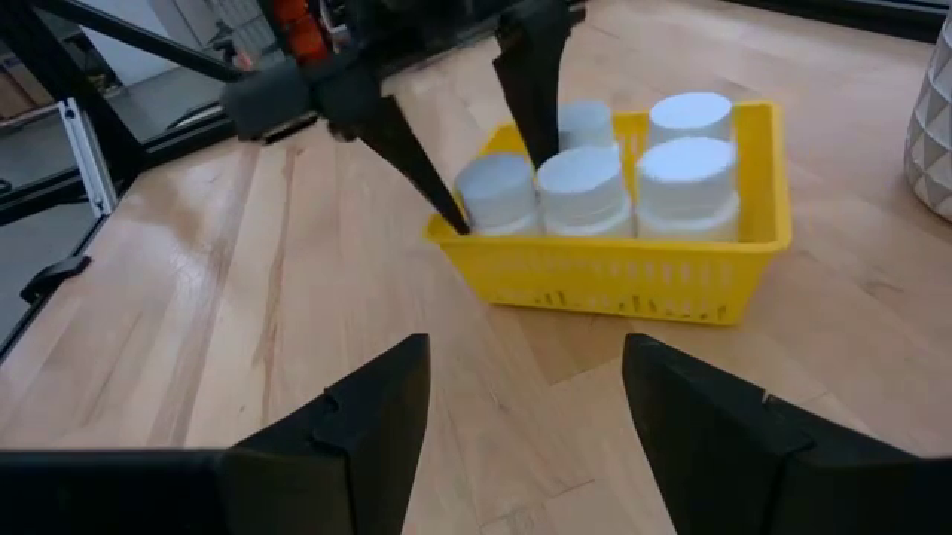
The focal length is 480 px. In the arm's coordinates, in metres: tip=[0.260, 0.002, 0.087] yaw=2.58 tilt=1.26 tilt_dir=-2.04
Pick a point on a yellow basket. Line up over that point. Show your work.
Yellow basket: at (625, 275)
Where the gripper would land: (592, 530)
Error right in the image ≈ 0.036 m
Error up in the image ≈ 0.085 m
Image right, in the arm's axes = (cos(yaw), sin(yaw)) = (cos(2.58), sin(2.58)) = (-0.846, 0.533)
Image up, in the arm's axes = (-sin(yaw), cos(yaw)) = (-0.533, -0.846)
Move = error right × image right + error up × image up = 0.036 × (-0.846, 0.533) + 0.085 × (-0.533, -0.846) = (-0.076, -0.053) m
Target = tip + move = (0.260, 0.002) + (-0.076, -0.053) = (0.184, -0.051) m
Distance to move = √((-0.076)² + (-0.053)²) = 0.093 m
Already lined up (within 0.02 m)? 0.093 ≥ 0.02, so no
